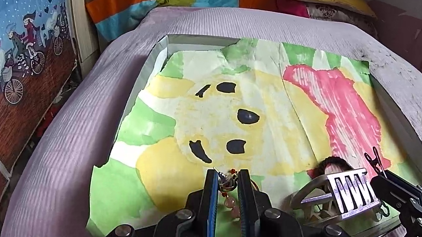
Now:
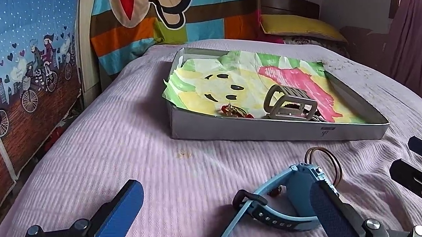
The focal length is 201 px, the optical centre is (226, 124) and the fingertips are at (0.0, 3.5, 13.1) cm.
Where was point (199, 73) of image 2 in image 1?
[188, 82]
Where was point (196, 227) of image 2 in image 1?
out of view
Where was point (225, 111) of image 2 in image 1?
[223, 195]
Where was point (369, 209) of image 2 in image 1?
out of view
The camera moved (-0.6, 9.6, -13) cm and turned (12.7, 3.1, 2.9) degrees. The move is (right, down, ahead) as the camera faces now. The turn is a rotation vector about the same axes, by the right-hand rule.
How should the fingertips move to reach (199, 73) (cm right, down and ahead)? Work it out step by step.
Same point in image 1: (188, 82)
Lens distortion: small
Corrected for the turn = (188, 82) rotated by (-12.7, -3.1, -2.9) degrees = (177, 129)
Parallax in y = 129 − 73 = 56 px
Pixels from centre = 129 − 124 = 5 px
Depth = (focal length × move down − pixels from centre × move ahead) ÷ parallax = (201 × 9.6 − 5 × (-13)) ÷ 56 = (1929.6 − (-65)) ÷ 56 = 1994.6 ÷ 56 = 35.6 cm
Right of the camera ≈ -5.1 cm
Down from the camera ≈ -9.5 cm
From the fingertips = (right, down, depth) − fingertips = (-5.1, -9.5, 35.6) − (0.0, 3.5, 13.1) = (-5.1, -13.0, 22.5) cm
If I closed now, would that point be between the fingertips? no
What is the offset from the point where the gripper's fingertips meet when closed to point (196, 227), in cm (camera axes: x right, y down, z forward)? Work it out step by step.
Same point in image 1: out of view, so can't triangulate
Depth ≈ 11.4 cm
Right of the camera ≈ -1.9 cm
Down from the camera ≈ 6.5 cm
From the fingertips = (right, down, depth) − fingertips = (-1.9, 6.5, 11.4) − (0.0, 3.5, 13.1) = (-1.9, 3.0, -1.7) cm
If I closed now, would that point be between the fingertips? no
